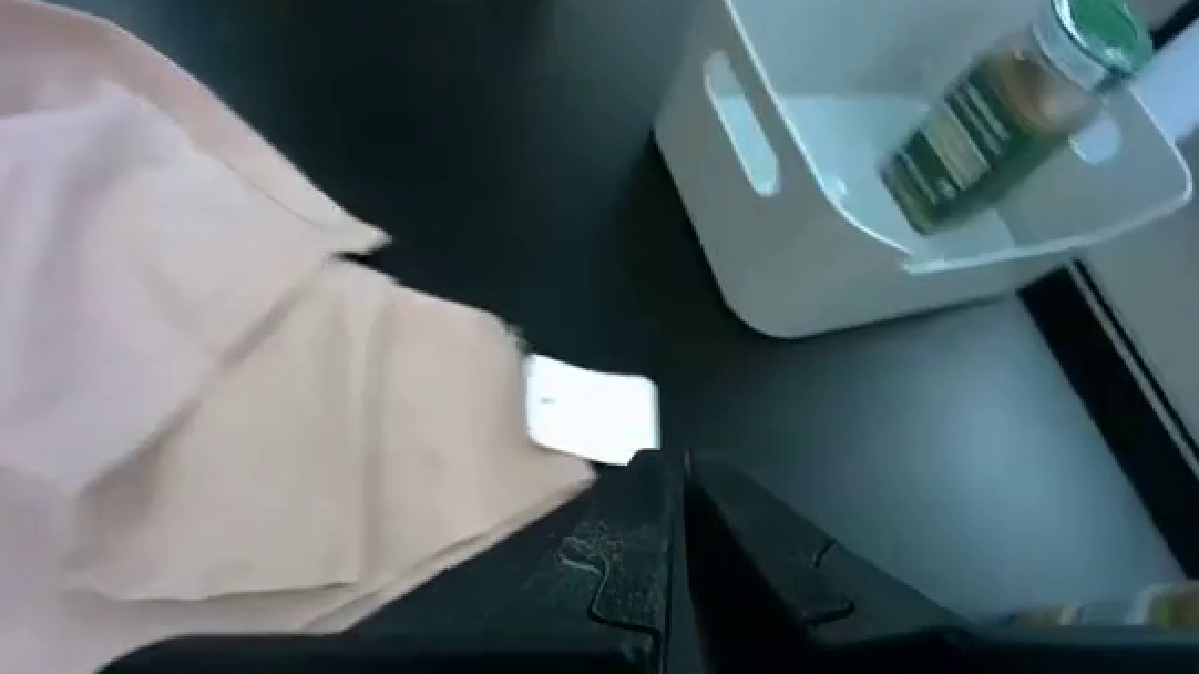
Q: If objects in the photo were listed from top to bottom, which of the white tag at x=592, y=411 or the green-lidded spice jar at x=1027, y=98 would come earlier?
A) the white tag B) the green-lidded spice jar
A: B)
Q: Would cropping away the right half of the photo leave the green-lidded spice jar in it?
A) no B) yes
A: A)
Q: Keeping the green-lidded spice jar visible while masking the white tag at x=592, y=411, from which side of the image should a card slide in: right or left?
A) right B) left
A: B)
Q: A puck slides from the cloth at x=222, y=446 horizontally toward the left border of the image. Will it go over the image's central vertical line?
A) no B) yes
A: A)
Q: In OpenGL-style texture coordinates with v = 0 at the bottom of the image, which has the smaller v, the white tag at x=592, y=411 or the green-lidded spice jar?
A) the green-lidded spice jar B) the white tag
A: B)
